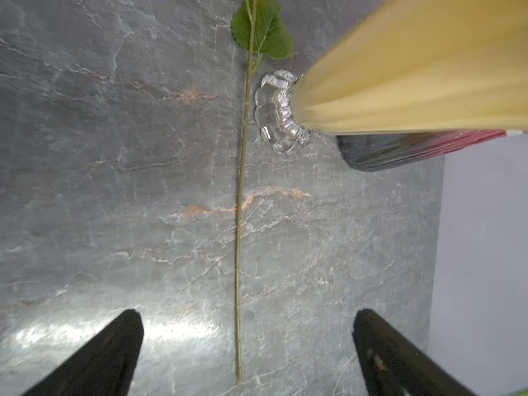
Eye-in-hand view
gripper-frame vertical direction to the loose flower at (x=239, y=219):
Down.
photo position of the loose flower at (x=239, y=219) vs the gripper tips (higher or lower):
Higher.
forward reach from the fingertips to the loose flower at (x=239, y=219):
5.3 in.
